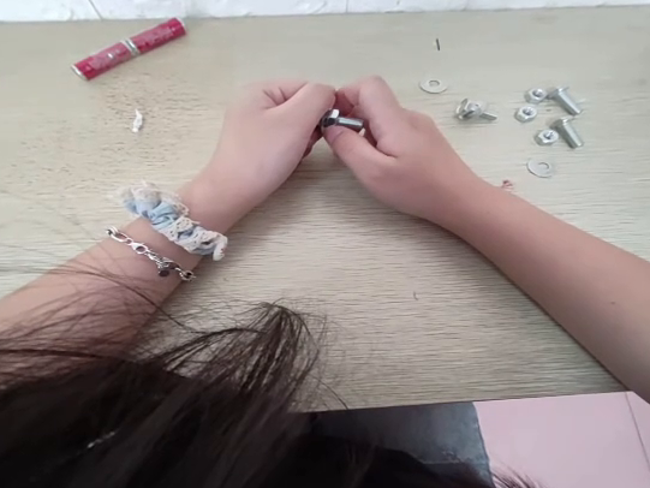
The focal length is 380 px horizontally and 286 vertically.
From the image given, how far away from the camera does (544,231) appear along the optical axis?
8.57 inches

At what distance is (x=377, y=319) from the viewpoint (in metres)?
0.24

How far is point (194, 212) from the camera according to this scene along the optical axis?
208 mm

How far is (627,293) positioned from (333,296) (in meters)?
0.16

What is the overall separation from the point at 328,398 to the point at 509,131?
0.928ft

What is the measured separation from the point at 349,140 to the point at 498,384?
21.4cm

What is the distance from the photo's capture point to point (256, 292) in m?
0.24

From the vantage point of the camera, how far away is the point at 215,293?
0.798 ft

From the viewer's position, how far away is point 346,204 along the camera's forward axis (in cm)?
27.4

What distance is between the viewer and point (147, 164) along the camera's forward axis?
27.9cm

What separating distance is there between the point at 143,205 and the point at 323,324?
0.448ft

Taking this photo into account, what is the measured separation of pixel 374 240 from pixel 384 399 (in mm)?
132

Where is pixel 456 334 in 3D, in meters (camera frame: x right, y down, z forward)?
(0.084, 0.076, 0.240)

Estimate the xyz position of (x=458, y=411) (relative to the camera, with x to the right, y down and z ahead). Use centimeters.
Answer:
(15.2, 25.1, 41.6)

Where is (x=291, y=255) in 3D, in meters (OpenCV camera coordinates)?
(-0.023, 0.011, 0.256)

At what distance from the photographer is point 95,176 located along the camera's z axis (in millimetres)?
274

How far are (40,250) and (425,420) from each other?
1.368 ft

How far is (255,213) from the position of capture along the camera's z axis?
0.27m
